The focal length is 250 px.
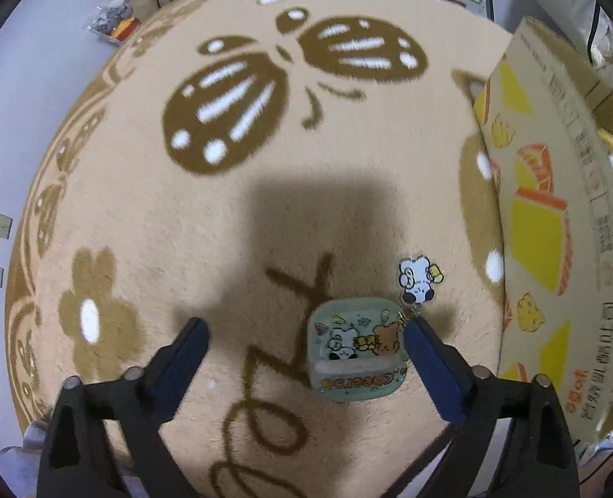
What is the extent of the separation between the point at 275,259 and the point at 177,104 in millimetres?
159

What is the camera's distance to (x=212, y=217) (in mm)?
153

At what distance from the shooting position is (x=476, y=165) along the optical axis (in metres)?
0.148

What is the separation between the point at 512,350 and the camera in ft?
0.378

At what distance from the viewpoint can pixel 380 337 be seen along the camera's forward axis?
11.6 cm

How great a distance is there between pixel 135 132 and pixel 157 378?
0.208 m

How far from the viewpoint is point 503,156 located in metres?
0.130

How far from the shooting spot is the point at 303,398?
0.439 ft

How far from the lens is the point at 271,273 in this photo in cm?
14.7

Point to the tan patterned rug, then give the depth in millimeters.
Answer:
(155,235), 152 millimeters

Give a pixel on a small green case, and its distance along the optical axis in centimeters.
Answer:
(355, 351), 11.5 centimeters

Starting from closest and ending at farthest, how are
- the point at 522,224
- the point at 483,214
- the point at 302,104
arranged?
1. the point at 522,224
2. the point at 483,214
3. the point at 302,104

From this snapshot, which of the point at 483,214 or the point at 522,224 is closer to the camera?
the point at 522,224

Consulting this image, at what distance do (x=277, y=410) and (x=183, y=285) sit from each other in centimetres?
9.8

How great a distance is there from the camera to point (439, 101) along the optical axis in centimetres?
15.7

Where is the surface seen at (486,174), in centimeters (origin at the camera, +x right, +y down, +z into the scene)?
(13.4, -5.6, 14.7)

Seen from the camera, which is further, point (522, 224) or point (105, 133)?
point (105, 133)

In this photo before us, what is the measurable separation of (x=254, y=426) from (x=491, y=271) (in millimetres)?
187

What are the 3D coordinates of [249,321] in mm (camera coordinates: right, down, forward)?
(-33, 42, 143)
